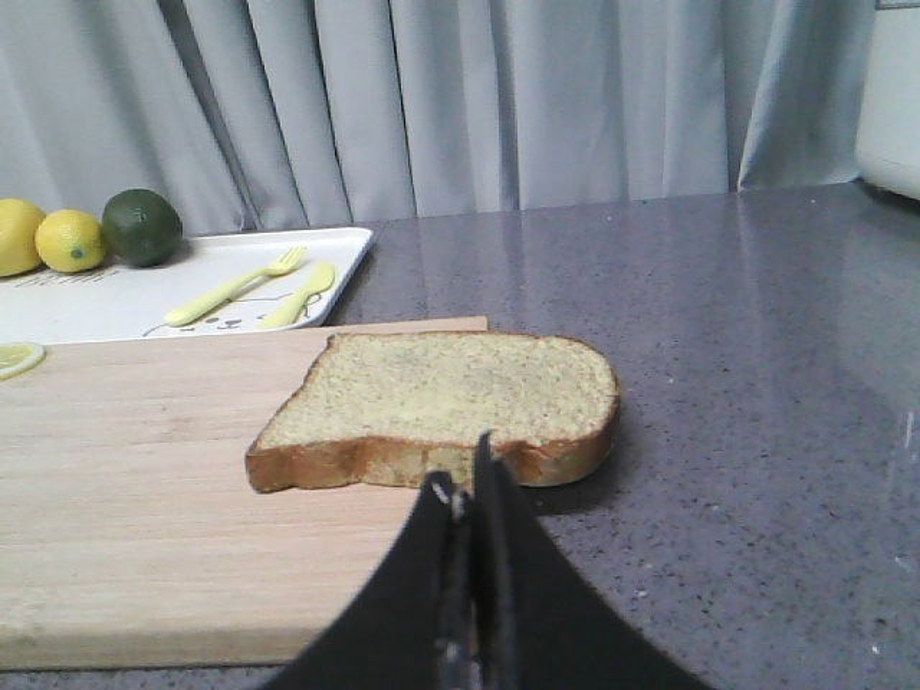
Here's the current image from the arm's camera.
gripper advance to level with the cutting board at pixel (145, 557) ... 4 inches.
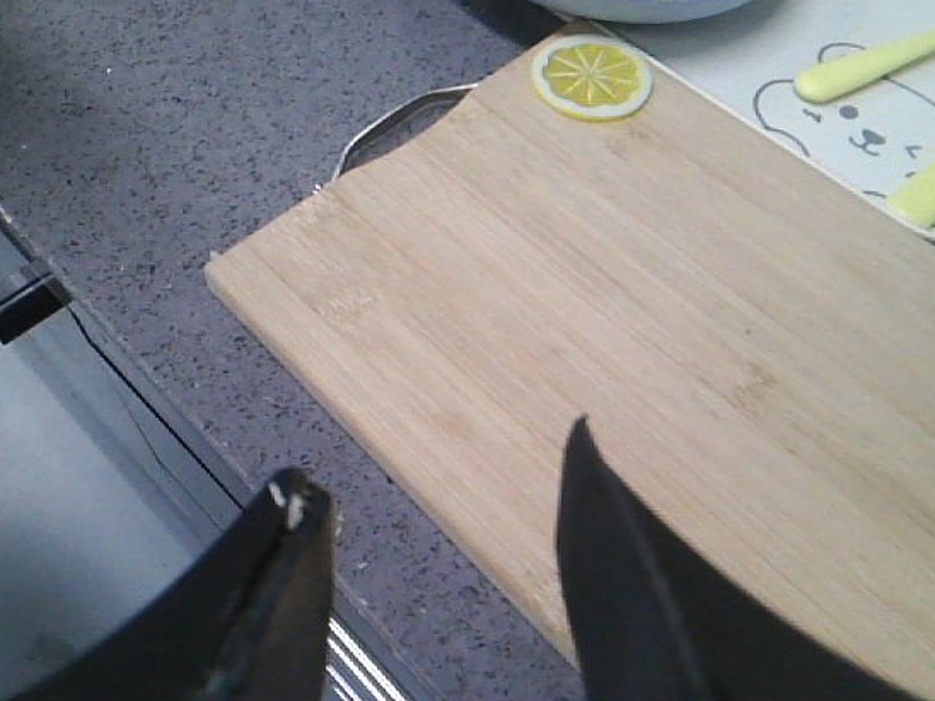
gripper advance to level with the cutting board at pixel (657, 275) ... 9 inches.
